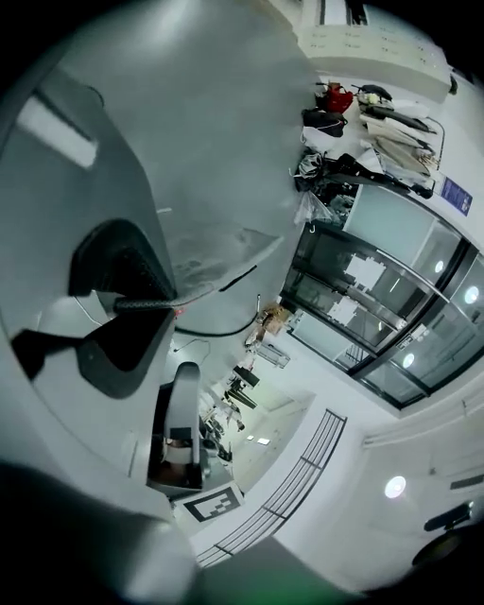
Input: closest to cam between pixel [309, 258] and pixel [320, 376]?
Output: pixel [309, 258]
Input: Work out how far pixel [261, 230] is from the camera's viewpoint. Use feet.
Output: 4.6 feet
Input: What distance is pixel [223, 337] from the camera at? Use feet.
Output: 7.0 feet
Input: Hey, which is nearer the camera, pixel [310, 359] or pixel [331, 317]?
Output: pixel [331, 317]
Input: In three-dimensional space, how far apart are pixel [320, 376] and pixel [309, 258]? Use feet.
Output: 9.6 feet
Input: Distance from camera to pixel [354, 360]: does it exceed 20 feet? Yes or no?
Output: no
